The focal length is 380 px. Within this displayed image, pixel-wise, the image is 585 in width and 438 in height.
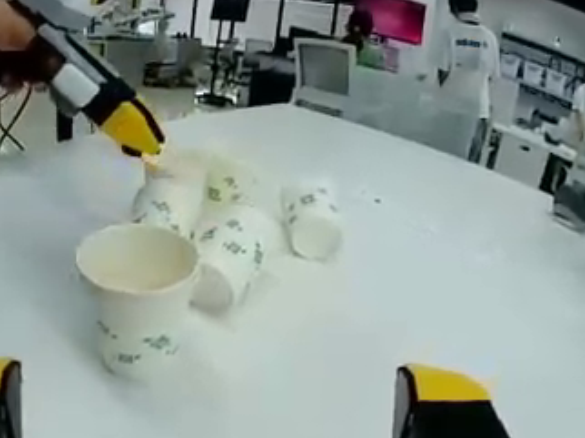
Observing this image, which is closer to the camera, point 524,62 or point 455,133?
point 455,133

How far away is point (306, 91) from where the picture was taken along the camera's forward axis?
2.272m

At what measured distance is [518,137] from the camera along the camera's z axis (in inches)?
91.80

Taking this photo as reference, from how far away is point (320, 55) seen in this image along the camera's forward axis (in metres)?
2.070

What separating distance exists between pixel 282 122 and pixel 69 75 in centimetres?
81.2

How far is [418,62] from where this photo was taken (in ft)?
14.557

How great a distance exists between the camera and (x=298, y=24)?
5.002m

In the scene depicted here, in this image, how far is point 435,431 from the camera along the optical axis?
0.078 meters

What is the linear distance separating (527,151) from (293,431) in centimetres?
275.2

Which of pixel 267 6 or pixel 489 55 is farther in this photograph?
pixel 267 6

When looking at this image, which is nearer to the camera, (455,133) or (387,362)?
(387,362)

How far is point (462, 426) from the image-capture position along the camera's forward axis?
0.256 ft

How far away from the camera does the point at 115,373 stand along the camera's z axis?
22.9 centimetres

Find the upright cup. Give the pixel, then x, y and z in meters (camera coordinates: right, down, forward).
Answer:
(137,295), at (-0.080, 0.042, 0.187)

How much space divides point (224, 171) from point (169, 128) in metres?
0.432

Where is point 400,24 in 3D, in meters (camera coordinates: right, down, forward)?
(0.947, -1.510, 2.738)

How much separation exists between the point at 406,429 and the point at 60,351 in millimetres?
242

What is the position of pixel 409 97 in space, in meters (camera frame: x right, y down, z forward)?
(0.380, -0.364, 1.122)
